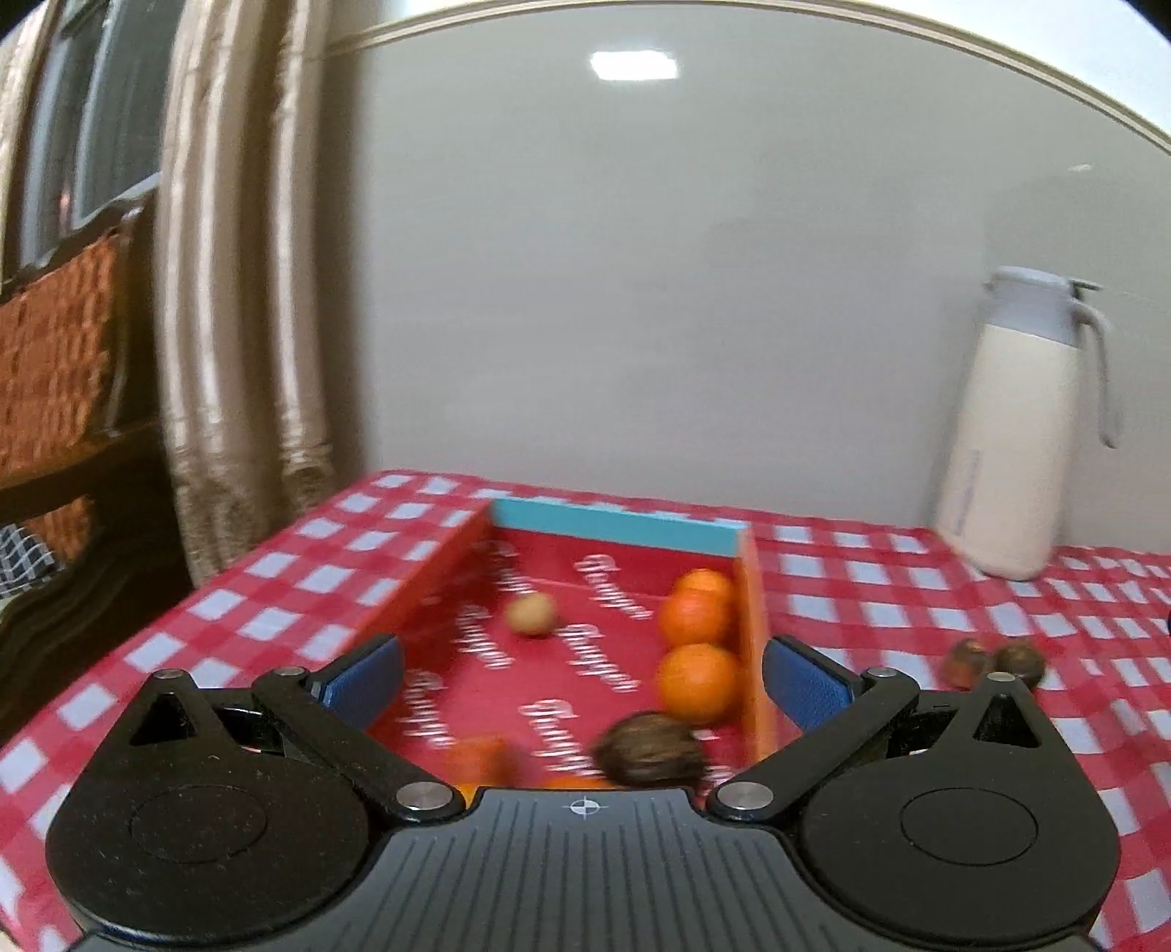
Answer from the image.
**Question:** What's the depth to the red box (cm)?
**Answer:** 30.8cm.

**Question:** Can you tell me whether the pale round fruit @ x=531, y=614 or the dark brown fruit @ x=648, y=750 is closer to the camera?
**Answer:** The dark brown fruit.

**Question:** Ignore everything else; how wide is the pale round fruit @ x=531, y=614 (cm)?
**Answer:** 3.0cm.

